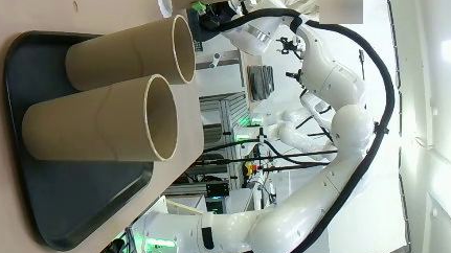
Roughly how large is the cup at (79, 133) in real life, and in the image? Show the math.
True size: about 17.0 cm
Edge pixels: (25, 145), (176, 114)
Apparent size = sqrt((176 - 25)^2 + (145 - 114)^2) = 154 px
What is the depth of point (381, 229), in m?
3.637
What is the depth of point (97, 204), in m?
0.544
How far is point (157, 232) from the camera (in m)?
0.953
